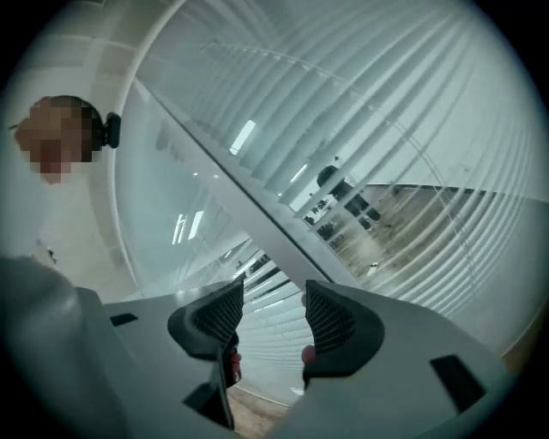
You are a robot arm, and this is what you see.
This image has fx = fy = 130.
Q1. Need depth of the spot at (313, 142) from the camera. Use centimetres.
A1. 11.9

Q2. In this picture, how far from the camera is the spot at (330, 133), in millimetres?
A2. 110

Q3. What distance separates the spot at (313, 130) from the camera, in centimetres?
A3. 11.5

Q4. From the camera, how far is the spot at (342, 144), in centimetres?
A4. 10.9

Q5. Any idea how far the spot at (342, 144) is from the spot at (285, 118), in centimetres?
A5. 6.6

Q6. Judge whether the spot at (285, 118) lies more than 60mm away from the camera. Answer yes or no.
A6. Yes.

